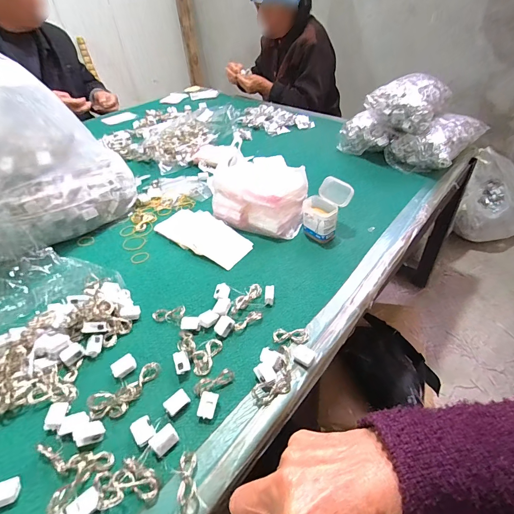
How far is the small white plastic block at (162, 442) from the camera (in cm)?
35.5
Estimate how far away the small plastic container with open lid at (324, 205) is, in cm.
61.8
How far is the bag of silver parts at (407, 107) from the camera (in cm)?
82.7
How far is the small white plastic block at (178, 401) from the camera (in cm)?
38.5
